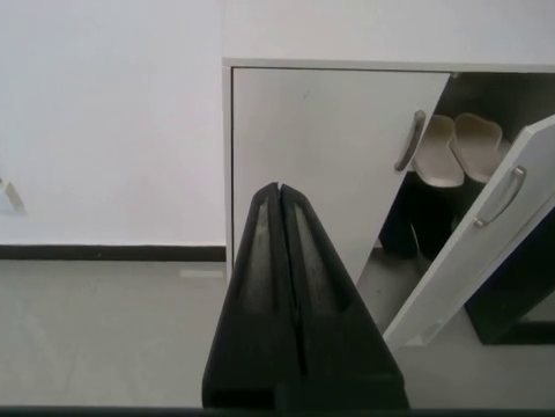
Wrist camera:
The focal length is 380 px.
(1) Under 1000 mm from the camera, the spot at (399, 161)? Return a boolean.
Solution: true
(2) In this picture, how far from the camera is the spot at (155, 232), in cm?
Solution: 99.6
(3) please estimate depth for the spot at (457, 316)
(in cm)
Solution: 106.8
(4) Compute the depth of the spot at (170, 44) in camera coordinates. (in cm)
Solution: 64.6
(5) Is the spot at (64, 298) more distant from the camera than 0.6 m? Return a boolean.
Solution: true
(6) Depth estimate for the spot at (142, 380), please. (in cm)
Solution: 87.2
